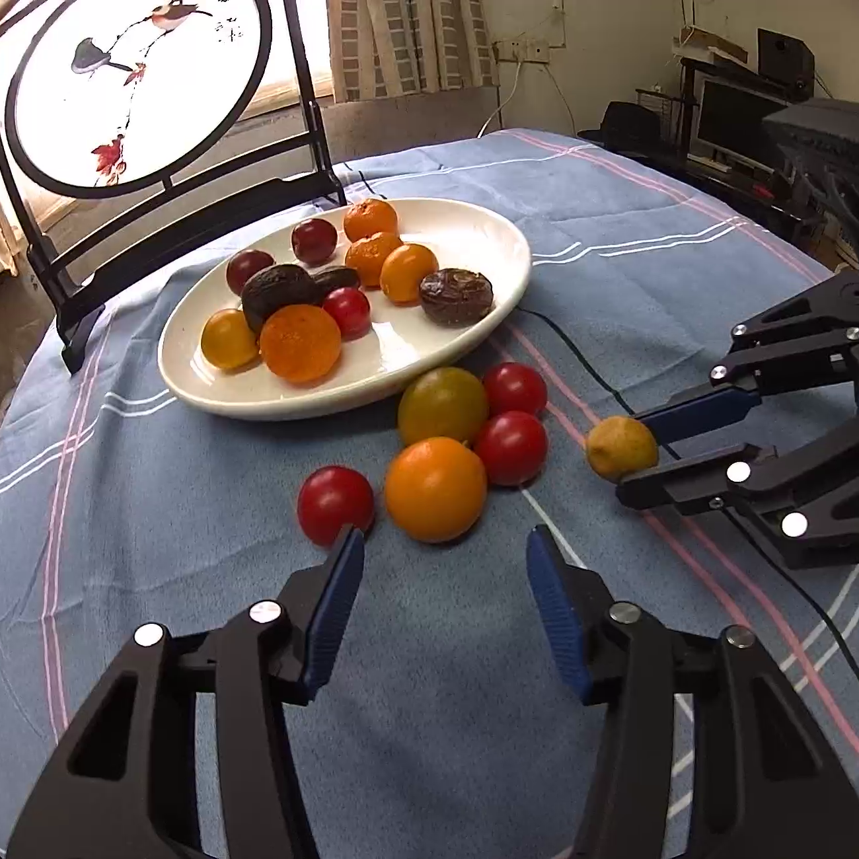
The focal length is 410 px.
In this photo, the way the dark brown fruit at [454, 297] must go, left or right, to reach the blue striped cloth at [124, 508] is left.
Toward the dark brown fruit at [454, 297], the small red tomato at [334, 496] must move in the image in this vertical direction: up.
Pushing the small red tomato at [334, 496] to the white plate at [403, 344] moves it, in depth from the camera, farther
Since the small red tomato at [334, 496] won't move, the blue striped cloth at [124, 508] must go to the right in the image to meet it.
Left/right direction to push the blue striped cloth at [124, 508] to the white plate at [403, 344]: right.
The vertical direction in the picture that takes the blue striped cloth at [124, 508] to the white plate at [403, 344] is up.
